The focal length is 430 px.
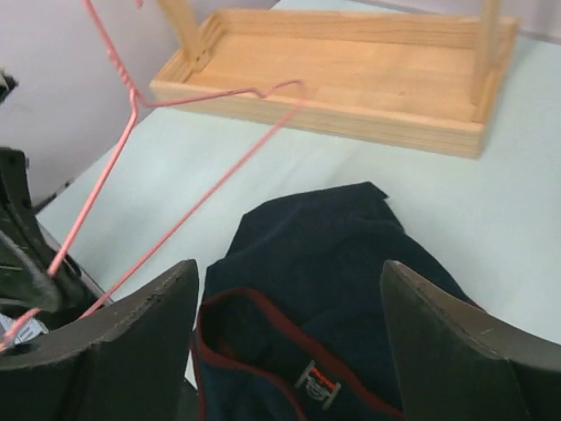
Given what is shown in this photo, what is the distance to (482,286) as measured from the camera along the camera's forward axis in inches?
18.36

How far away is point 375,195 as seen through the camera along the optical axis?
1.676 feet

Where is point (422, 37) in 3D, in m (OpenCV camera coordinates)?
(0.234, -0.286, 0.712)

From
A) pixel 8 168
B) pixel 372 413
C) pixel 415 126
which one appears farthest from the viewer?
pixel 415 126

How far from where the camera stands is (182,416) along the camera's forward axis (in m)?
0.47

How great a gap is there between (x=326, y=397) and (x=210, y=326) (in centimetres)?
14.2

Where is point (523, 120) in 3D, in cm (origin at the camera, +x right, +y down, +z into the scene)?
(33.4, -12.4, 58.2)

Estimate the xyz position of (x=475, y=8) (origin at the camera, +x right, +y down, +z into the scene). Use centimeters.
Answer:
(33.5, -34.7, 73.6)

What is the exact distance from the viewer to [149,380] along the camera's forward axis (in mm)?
102

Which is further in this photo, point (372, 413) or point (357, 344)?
point (357, 344)

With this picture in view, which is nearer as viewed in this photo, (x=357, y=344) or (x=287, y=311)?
(x=357, y=344)

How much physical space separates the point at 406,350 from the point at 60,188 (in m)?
0.84

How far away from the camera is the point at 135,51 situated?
2.749 ft

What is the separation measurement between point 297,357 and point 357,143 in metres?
0.33

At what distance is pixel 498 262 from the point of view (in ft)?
1.57

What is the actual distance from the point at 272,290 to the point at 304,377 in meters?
0.10

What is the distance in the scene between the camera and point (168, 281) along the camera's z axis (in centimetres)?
12.0

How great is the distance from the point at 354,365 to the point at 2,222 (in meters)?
0.33

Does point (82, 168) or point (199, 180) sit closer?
point (199, 180)

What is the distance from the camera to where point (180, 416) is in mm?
475

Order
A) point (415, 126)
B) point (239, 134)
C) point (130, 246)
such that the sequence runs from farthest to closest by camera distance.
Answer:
point (239, 134)
point (130, 246)
point (415, 126)

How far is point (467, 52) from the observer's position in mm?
681

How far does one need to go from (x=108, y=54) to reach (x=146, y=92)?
0.332 ft
